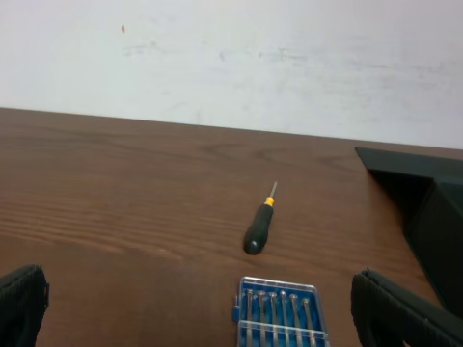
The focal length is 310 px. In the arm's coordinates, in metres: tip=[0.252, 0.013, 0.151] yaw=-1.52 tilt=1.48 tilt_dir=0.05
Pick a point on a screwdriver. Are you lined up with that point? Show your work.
Screwdriver: at (256, 236)
Where the gripper would land if it went straight down: below the image
Gap right in the image ≈ 0.068 m
Gap up in the image ≈ 0.187 m
Image right, in the arm's axes = (cos(yaw), sin(yaw)) = (cos(-1.52), sin(-1.52)) = (0.051, -0.999)
Image up, in the arm's axes = (-sin(yaw), cos(yaw)) = (0.999, 0.051)
Move = gap right × image right + gap up × image up = 0.068 × (0.051, -0.999) + 0.187 × (0.999, 0.051) = (0.190, -0.058) m
New position = tip + move = (0.252, 0.013) + (0.190, -0.058) = (0.442, -0.045) m
Distance to move = √(0.190² + (-0.058)²) = 0.199 m
Lined up (within 0.02 m)? 0.199 ≥ 0.02, so no
